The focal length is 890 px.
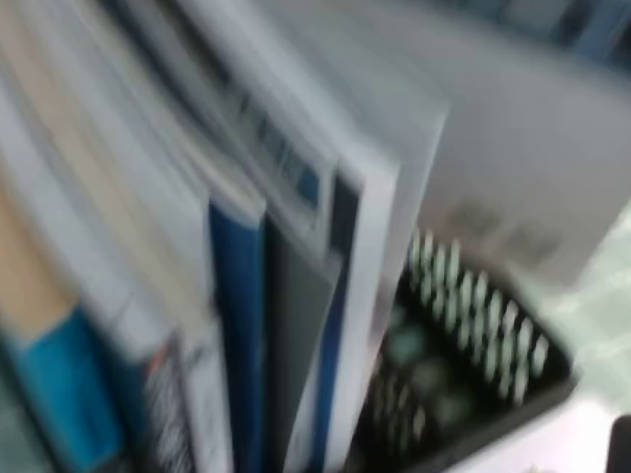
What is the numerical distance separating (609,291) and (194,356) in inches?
17.28

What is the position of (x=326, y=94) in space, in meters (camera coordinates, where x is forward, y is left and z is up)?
(0.268, -0.003, 0.043)

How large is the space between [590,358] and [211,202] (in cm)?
41.8

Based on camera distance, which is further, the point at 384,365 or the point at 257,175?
the point at 384,365

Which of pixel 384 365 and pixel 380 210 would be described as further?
pixel 384 365

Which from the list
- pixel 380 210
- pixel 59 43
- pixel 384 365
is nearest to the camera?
pixel 380 210

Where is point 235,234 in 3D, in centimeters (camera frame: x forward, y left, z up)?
(25.4, 2.3, 0.1)

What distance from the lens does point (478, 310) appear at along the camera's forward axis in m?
0.535

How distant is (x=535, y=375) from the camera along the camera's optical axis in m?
0.501

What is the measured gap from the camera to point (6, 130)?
1.089 feet

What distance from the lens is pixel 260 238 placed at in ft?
0.832

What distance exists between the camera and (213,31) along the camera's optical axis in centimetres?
28.8

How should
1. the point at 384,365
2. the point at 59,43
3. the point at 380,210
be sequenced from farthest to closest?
the point at 384,365 → the point at 59,43 → the point at 380,210

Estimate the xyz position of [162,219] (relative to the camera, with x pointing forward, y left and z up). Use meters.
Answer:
(0.277, 0.047, 0.005)

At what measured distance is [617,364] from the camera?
601 millimetres

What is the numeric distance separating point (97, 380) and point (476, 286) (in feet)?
0.912

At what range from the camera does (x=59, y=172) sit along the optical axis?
0.319 meters

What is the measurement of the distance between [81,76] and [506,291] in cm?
29.0

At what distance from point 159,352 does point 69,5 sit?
0.127m

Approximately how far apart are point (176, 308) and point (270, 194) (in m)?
0.052

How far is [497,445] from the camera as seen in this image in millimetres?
472

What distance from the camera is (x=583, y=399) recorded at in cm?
51.6

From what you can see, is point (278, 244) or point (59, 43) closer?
point (278, 244)
